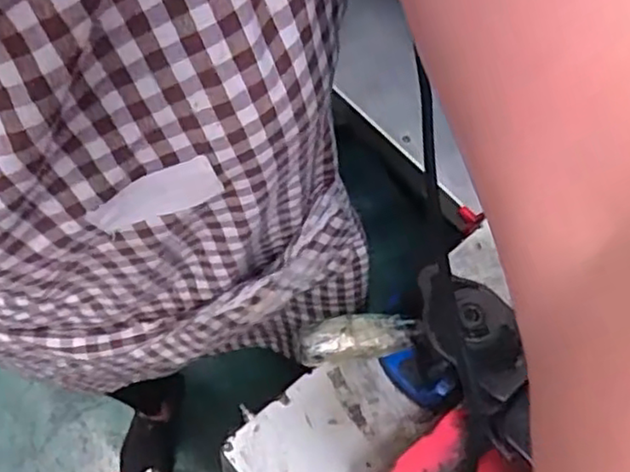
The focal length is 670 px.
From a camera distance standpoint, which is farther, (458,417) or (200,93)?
(458,417)

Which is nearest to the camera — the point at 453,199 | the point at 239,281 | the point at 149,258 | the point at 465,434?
the point at 149,258

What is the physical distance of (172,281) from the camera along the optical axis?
1.359 feet

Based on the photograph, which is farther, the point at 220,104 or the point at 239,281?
the point at 239,281

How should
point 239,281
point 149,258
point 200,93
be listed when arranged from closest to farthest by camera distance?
point 200,93 → point 149,258 → point 239,281

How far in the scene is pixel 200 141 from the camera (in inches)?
10.81

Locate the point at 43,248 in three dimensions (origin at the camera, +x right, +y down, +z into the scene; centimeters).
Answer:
(-12.1, 0.6, 29.0)

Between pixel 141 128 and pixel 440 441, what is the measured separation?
13.39 inches

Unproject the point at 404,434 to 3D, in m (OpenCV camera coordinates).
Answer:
(0.071, 0.159, 0.542)

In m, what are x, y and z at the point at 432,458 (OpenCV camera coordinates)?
(0.084, 0.160, 0.487)

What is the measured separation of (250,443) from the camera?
1.713 feet

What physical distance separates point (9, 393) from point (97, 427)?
0.210m

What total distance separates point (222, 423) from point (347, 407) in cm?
86.0

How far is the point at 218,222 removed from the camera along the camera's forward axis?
1.138ft

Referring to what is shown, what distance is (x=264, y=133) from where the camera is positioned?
0.283m

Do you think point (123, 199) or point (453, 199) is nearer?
point (123, 199)

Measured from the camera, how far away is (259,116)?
0.272 m

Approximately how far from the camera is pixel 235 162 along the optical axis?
0.290 meters

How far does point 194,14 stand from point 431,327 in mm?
332

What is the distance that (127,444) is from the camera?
1.310 meters

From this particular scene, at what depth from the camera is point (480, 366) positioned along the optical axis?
0.509 metres

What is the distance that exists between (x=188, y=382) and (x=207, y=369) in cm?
4.8

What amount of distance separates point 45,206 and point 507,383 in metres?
0.360
